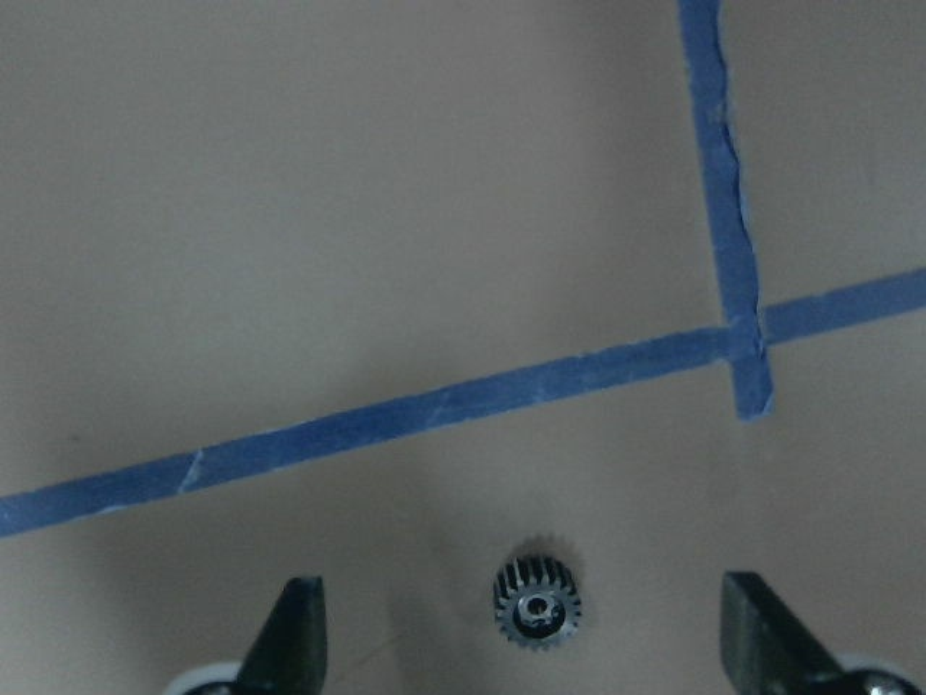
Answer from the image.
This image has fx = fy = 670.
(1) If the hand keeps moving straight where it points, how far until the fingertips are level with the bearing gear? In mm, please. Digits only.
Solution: 13
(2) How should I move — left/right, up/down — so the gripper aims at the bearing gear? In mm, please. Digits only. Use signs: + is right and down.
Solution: (6, 11)
